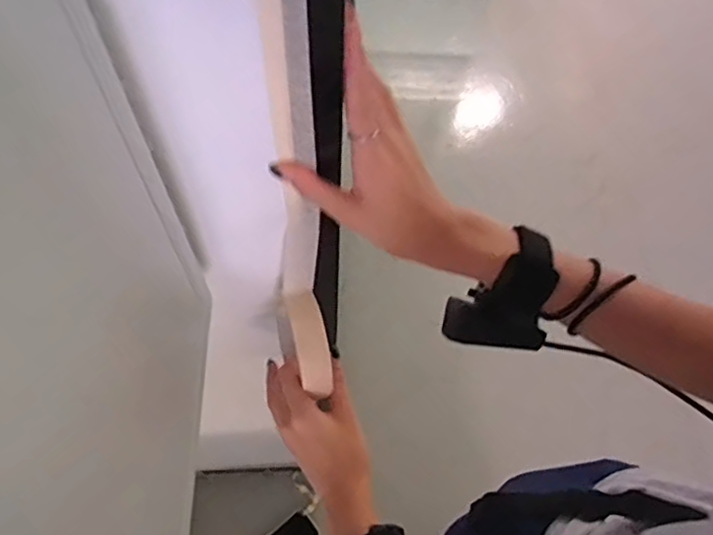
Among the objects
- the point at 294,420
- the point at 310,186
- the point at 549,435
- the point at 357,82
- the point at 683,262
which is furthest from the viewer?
the point at 683,262

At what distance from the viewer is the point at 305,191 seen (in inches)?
15.81

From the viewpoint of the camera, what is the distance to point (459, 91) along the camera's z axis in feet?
6.39

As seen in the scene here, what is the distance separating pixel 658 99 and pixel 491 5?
691 millimetres

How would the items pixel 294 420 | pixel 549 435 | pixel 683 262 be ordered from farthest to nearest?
pixel 683 262
pixel 549 435
pixel 294 420

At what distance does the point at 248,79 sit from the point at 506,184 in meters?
1.61

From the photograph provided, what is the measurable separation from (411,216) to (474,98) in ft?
5.65

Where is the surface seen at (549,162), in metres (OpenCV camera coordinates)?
(0.568, -0.309, 1.804)

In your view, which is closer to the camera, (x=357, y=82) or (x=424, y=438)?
(x=357, y=82)

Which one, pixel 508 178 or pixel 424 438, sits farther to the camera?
pixel 508 178

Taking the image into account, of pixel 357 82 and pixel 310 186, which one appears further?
pixel 310 186

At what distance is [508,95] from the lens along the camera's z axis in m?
2.00

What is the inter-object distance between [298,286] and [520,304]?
0.599 ft

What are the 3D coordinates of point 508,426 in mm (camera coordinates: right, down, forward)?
(322, 337, 1304)

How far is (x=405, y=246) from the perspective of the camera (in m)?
0.41

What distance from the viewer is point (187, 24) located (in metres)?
0.30

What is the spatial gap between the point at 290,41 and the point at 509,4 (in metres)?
2.14

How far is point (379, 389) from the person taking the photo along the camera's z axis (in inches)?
53.76

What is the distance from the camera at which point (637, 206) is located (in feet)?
5.99

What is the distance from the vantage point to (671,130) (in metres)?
1.88

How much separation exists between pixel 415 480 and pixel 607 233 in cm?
97.4

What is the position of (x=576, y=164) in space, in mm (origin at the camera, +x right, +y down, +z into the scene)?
(650, -305, 1815)

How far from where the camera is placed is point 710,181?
6.258ft
